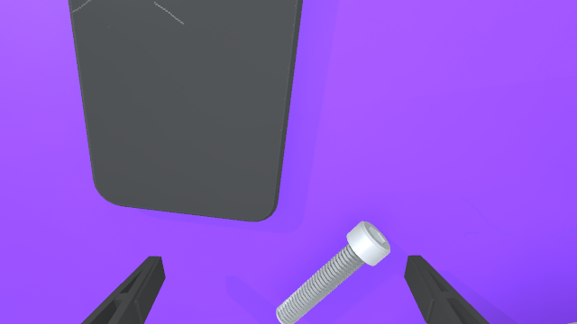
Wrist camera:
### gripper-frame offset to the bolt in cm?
2.0 cm right / 0.5 cm down / 0.2 cm forward

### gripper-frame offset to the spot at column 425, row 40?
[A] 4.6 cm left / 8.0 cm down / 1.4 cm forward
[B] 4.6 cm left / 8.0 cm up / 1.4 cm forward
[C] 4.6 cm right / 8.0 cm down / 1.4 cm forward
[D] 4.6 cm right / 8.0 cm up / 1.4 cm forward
D

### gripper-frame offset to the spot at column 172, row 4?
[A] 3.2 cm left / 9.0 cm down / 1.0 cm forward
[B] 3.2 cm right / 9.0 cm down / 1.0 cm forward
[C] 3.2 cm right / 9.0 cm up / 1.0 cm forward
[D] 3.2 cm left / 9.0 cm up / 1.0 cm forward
D

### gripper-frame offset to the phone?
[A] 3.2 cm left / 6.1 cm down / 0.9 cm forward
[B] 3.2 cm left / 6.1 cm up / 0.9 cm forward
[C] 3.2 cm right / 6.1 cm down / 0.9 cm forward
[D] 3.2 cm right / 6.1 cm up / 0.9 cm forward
B

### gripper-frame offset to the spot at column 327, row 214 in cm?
1.7 cm right / 1.4 cm up / 1.4 cm forward

